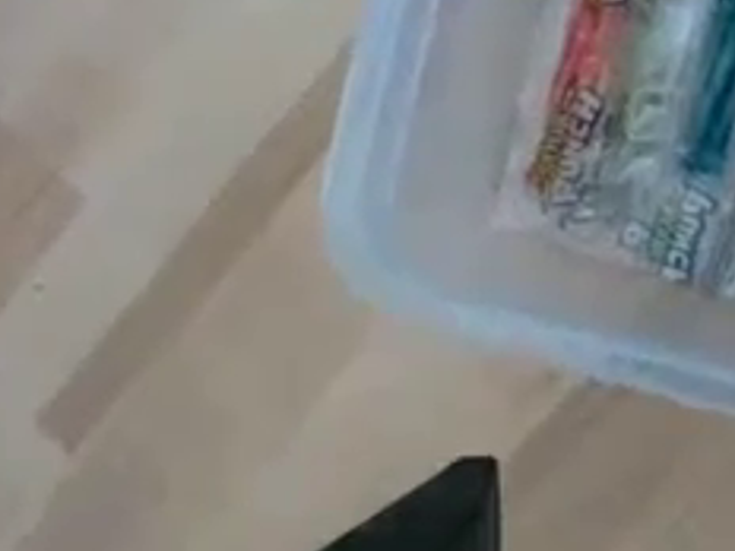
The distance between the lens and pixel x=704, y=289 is 26.3 cm.
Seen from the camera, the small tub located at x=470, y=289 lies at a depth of 28.3 cm.
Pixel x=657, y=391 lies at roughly 26.7 cm from the camera.
